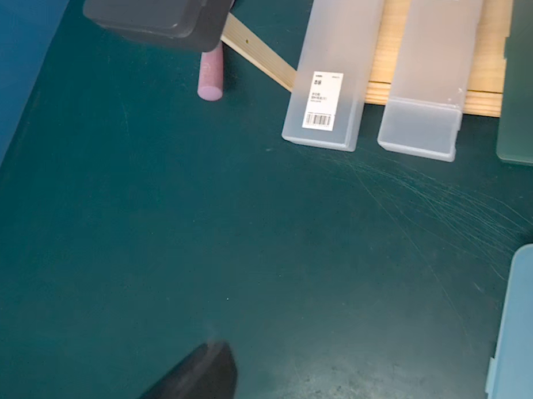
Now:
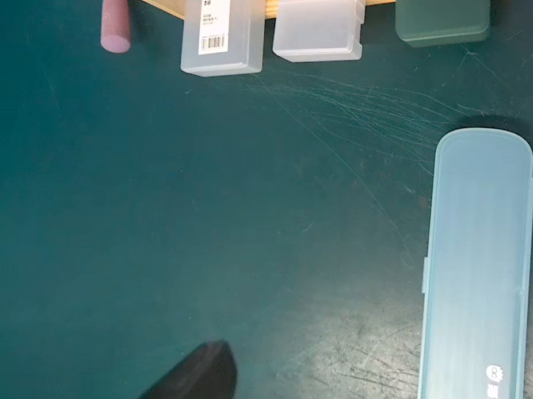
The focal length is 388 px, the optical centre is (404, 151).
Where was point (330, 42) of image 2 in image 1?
[434, 145]
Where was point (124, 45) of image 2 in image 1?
[217, 95]
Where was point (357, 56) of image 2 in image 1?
[451, 159]
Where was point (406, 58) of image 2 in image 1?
[488, 165]
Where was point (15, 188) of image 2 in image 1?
[66, 203]
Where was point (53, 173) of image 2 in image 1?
[111, 197]
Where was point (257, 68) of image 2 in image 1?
[351, 147]
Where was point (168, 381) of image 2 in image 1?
on the gripper
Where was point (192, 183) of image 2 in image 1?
[260, 237]
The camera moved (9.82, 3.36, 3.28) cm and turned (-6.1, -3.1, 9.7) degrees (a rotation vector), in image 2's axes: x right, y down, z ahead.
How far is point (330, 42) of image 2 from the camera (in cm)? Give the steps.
In image 1: (434, 145)
Lens distortion: small, but non-square pixels can throw off triangulation
Depth ≈ 30.6 cm
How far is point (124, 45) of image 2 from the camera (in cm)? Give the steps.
In image 1: (217, 95)
Lens distortion: small, but non-square pixels can throw off triangulation
Depth ≈ 41.2 cm
